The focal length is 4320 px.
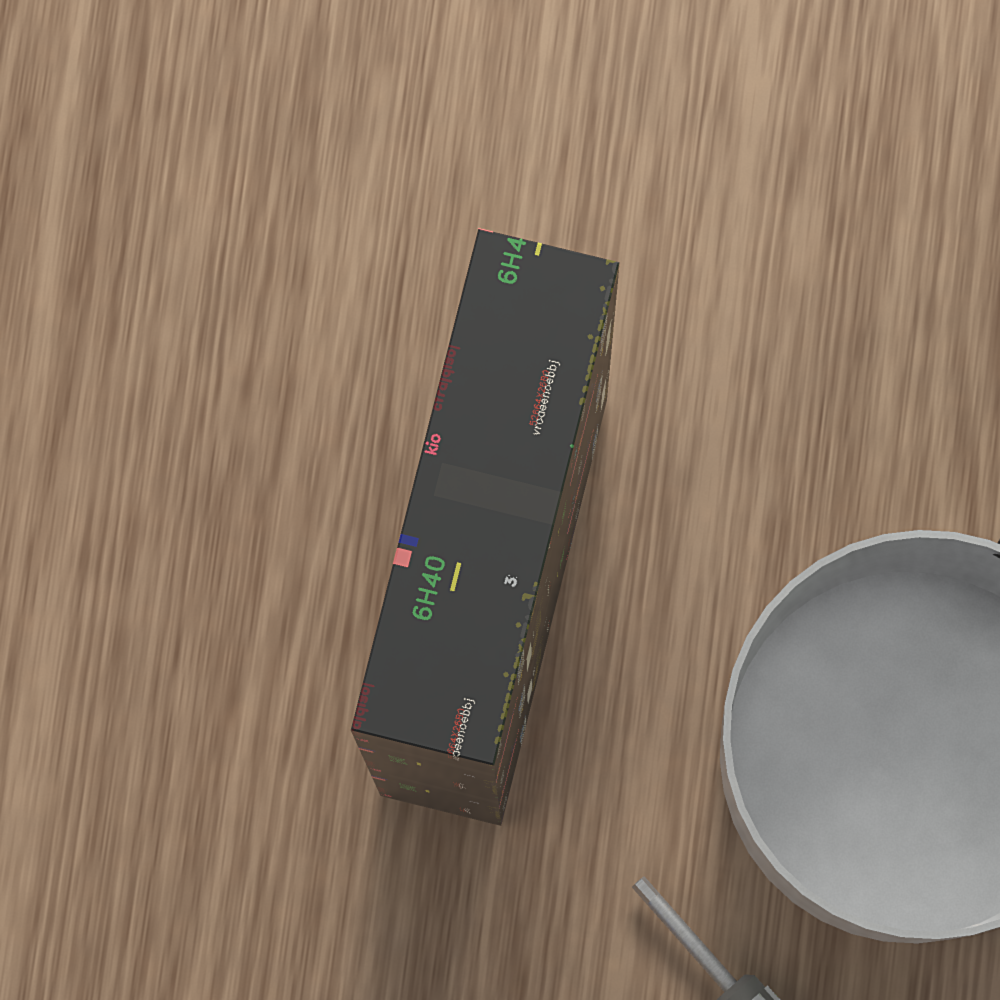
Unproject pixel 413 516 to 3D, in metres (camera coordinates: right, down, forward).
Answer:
(-0.032, 0.006, 1.593)

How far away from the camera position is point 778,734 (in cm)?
188.1

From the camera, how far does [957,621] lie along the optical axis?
1888 mm

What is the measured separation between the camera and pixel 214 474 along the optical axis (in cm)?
190.4

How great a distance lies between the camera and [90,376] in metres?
1.911

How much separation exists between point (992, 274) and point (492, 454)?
0.396m

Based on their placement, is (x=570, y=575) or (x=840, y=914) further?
(x=570, y=575)

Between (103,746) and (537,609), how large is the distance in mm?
316

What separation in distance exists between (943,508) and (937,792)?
0.125 metres

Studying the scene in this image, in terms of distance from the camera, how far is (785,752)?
1.880 m

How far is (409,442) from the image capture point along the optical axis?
190.5 cm

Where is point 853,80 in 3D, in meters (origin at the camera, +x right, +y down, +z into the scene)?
(0.158, -0.187, 1.928)

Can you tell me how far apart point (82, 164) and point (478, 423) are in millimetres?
392

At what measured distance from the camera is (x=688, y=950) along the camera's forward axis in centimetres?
185.8

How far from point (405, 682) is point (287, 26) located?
45.1 centimetres

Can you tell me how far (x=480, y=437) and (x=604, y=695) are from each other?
0.315 metres

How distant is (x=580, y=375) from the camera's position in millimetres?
1600

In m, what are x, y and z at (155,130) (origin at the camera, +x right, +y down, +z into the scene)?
(-0.154, -0.165, 1.927)

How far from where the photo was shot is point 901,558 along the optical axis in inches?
72.96
